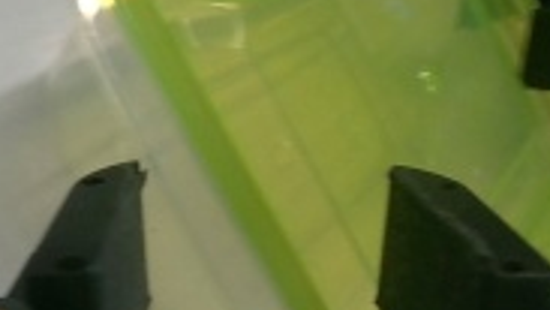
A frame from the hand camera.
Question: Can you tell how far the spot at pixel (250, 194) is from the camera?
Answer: 0.095 m

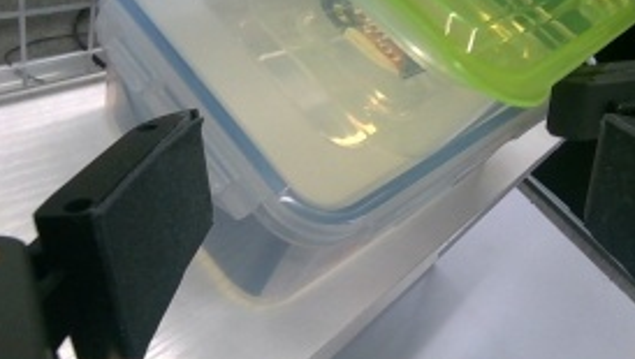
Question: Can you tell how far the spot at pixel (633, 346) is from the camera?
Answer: 0.523 m

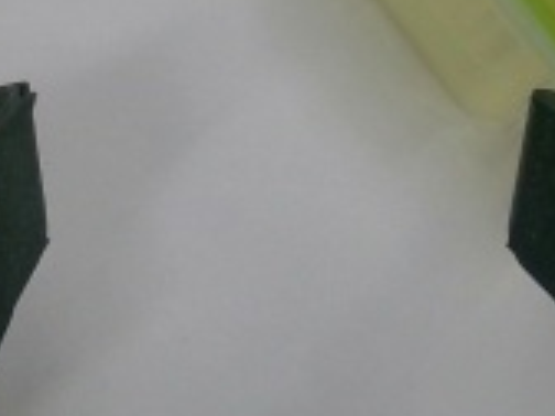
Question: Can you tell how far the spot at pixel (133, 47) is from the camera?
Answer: 0.180 m

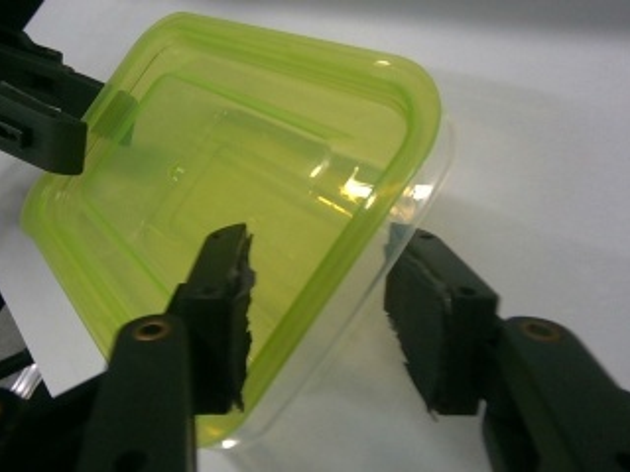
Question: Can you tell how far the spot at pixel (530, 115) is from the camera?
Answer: 0.142 m

